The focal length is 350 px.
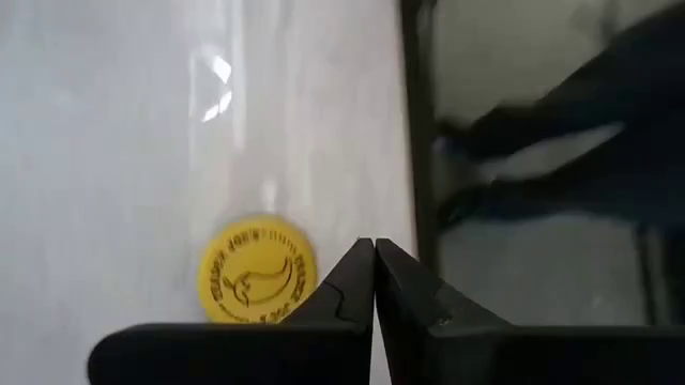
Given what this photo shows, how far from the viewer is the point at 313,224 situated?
0.863 ft

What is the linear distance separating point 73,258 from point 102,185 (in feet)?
0.159

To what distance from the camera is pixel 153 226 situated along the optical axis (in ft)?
0.759

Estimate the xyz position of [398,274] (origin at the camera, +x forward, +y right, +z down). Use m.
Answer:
(0.078, 0.012, 0.018)

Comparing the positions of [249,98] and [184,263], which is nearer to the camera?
[184,263]

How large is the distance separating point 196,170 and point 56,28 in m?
0.126

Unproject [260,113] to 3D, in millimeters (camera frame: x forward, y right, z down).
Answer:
(259, -63, -61)

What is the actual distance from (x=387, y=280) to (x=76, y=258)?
0.740 ft

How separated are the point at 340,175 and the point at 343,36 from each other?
0.116m

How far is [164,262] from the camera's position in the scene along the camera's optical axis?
0.759ft

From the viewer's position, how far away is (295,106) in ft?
0.877

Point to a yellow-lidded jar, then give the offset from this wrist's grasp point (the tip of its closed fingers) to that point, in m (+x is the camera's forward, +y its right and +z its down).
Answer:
(258, 282), offset (0.032, -0.045, 0.017)

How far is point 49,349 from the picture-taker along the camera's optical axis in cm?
20.9

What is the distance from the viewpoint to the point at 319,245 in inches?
10.35

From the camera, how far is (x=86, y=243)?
0.219m

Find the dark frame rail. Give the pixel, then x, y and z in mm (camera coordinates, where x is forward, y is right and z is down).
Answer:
(417,128), at (294, 62, -57)

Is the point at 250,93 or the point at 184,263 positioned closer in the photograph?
the point at 184,263

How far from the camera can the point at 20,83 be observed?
0.216m
